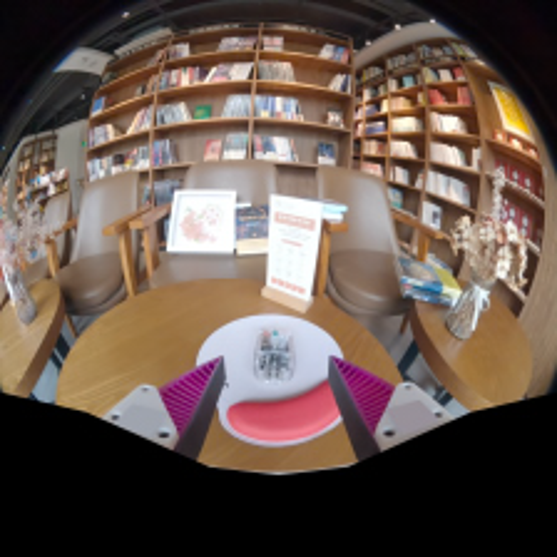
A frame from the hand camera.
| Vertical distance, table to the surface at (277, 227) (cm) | 15.6 |
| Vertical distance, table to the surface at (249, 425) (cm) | 1.7 |
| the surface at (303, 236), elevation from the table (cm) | 15.3 |
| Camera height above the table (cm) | 27.8 |
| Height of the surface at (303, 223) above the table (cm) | 17.7 |
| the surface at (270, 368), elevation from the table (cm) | 1.8 |
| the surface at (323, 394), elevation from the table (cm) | 1.9 |
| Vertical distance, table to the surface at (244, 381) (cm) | 0.0 |
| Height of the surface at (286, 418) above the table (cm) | 1.9 |
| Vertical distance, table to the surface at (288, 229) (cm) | 15.7 |
